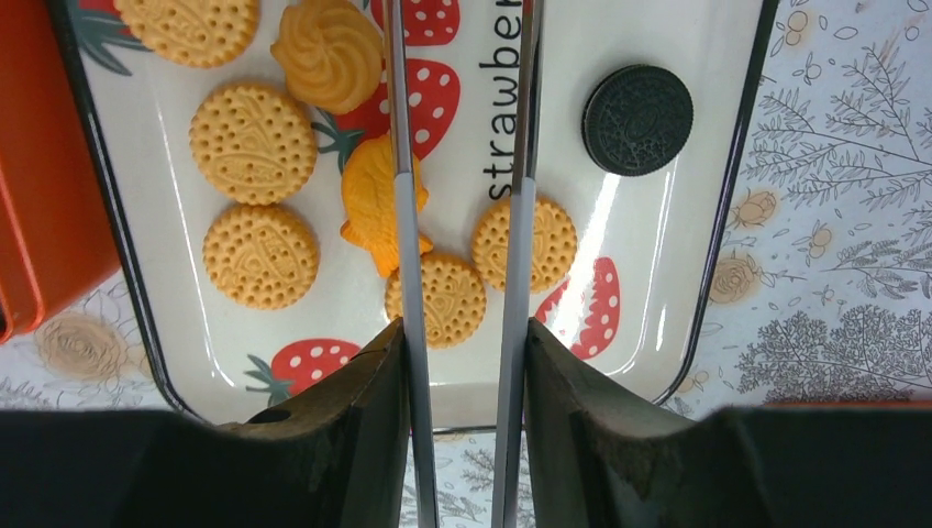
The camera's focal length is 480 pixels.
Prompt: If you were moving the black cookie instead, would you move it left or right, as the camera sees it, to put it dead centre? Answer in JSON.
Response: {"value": "left"}

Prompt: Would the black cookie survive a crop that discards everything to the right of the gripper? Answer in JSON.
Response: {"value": "no"}

